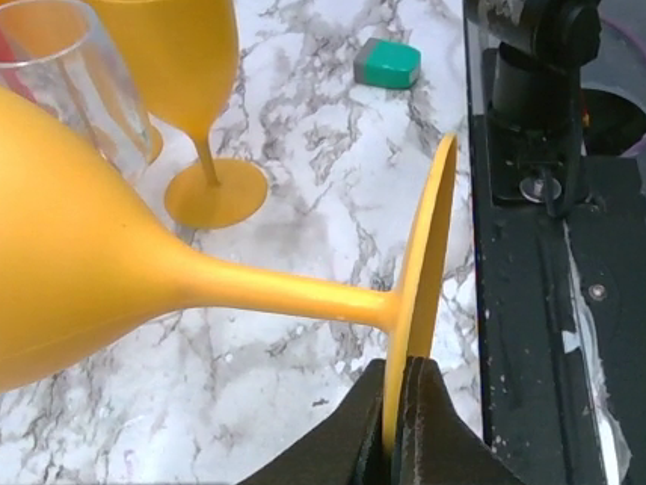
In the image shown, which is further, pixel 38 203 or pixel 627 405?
pixel 627 405

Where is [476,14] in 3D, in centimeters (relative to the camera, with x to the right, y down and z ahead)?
(10.7, -15.7, 45.1)

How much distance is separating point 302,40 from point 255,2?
8.8cm

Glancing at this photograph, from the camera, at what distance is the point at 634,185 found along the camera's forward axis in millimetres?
466

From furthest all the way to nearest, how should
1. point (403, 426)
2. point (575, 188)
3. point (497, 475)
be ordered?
point (575, 188) > point (403, 426) > point (497, 475)

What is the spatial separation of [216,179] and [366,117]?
139mm

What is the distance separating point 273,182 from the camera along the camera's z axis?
511 mm

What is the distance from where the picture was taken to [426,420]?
0.325 feet

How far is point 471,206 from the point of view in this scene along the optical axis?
47.3cm

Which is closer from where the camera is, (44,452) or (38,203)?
(38,203)

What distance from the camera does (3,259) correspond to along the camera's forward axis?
5.10 inches

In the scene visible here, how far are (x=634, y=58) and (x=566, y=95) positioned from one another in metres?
0.161

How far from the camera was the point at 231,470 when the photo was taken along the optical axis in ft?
1.166

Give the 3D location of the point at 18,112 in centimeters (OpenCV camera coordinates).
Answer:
(-5.9, -2.5, 14.2)

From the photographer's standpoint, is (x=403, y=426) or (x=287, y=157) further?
(x=287, y=157)

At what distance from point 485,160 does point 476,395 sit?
0.672 feet

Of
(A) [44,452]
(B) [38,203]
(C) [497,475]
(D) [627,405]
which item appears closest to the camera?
(C) [497,475]

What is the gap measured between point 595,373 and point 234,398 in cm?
21.3

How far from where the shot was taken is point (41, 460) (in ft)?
1.226

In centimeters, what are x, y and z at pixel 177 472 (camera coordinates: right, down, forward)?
(-7.7, 12.4, 35.9)

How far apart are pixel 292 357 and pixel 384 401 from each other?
295 mm

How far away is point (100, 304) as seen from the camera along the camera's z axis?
138 mm

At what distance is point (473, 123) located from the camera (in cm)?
53.8
